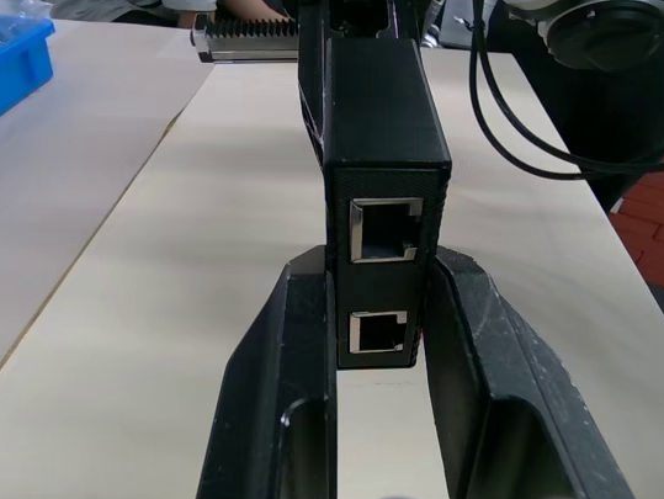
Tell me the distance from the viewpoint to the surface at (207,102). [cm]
It's roughly 49.6 cm from the lens.

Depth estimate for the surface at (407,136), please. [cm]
Approximately 7.7 cm.

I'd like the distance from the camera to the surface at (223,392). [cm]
6.5 cm.

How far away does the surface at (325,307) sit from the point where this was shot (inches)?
About 3.0 in.

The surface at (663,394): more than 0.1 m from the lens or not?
Yes.

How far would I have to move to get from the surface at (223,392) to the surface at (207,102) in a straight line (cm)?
Straight line: 47.7 cm.

